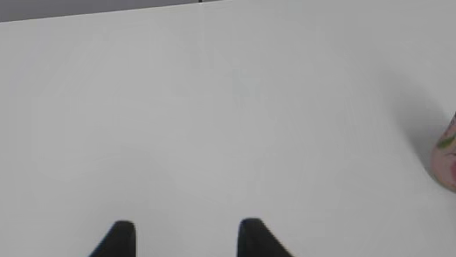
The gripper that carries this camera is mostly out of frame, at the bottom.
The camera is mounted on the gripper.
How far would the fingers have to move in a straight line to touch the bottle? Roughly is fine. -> 15 inches
